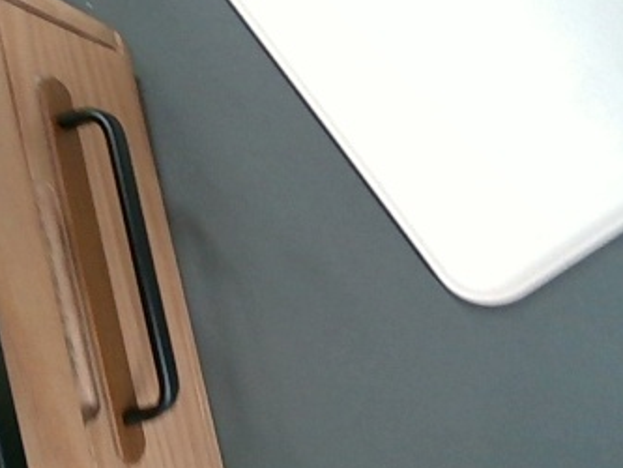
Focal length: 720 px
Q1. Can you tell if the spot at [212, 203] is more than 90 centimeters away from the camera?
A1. no

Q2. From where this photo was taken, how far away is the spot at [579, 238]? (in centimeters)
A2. 45.7

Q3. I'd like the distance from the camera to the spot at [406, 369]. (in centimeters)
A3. 47.9

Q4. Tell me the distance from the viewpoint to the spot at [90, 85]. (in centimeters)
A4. 42.5

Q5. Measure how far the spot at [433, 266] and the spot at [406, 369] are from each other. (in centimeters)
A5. 6.9

